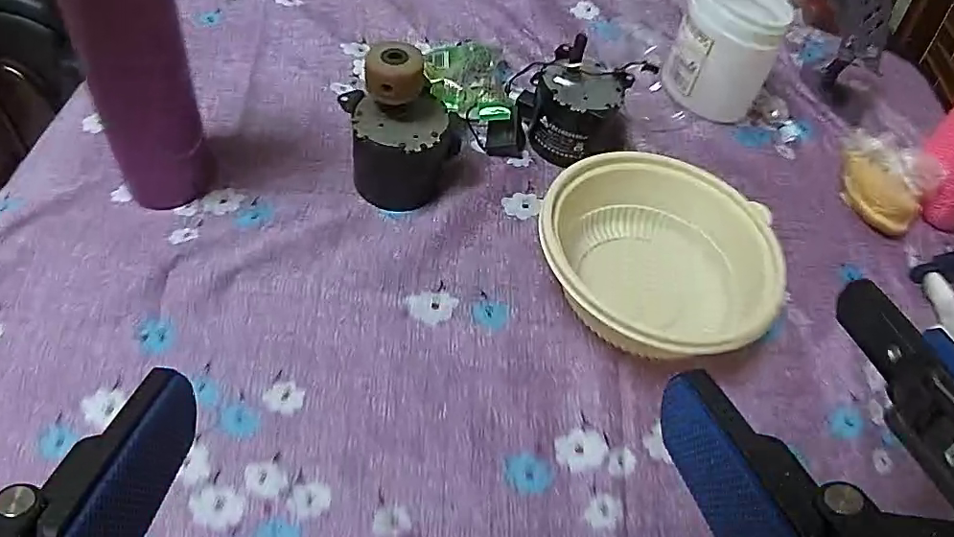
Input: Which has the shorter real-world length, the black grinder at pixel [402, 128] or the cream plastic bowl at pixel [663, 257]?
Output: The black grinder.
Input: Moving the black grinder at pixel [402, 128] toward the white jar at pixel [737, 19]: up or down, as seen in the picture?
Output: Up.
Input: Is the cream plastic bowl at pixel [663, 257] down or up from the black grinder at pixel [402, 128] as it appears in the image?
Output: Down.
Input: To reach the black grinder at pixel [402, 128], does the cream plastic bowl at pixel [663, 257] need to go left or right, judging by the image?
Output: Left.
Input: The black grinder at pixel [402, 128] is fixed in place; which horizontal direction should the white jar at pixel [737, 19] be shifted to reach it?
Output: Left.
